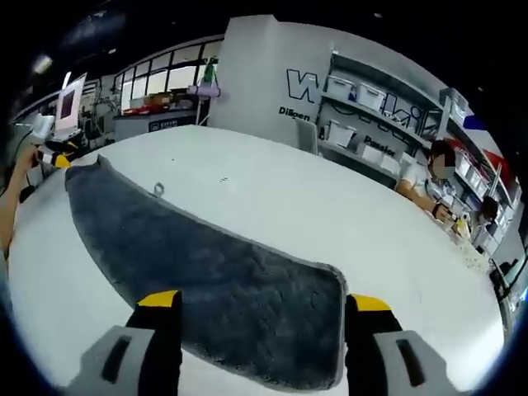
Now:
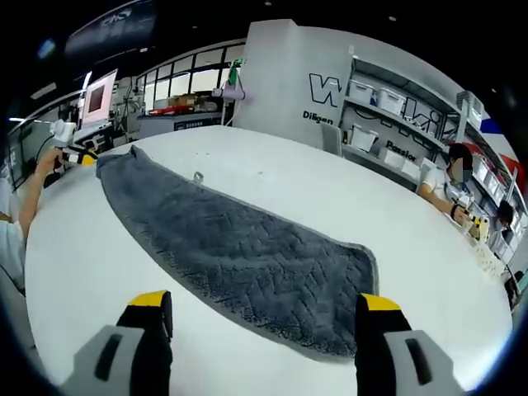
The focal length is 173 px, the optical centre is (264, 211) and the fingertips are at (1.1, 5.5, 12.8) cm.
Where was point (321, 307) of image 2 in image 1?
[280, 340]
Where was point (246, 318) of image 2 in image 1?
[201, 354]
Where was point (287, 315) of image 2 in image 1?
[241, 352]
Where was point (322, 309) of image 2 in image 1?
[281, 342]
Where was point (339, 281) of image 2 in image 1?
[302, 308]
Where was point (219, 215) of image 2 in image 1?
[173, 237]
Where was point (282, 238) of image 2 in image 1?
[239, 262]
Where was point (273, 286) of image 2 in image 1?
[226, 321]
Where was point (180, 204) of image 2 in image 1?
[137, 224]
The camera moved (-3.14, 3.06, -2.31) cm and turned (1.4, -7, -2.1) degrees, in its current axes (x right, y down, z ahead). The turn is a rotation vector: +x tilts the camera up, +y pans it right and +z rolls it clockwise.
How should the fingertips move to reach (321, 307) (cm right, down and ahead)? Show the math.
Same point in image 1: (280, 340)
Lens distortion: too large to triangulate
Depth: about 14.5 cm
Right of the camera: about 5.6 cm
Down from the camera: about 9.5 cm
Offset = (right, down, depth) - fingertips = (5.6, 9.5, 14.5) - (1.1, 5.5, 12.8) = (4.5, 4.0, 1.7) cm
Between the fingers? no
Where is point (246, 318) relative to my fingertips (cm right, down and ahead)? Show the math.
Same point in image 1: (201, 354)
Lens distortion: too large to triangulate
Depth: about 13.5 cm
Right of the camera: about -1.7 cm
Down from the camera: about 9.8 cm
Offset = (right, down, depth) - fingertips = (-1.7, 9.8, 13.5) - (1.1, 5.5, 12.8) = (-2.8, 4.3, 0.7) cm
Between the fingers? no
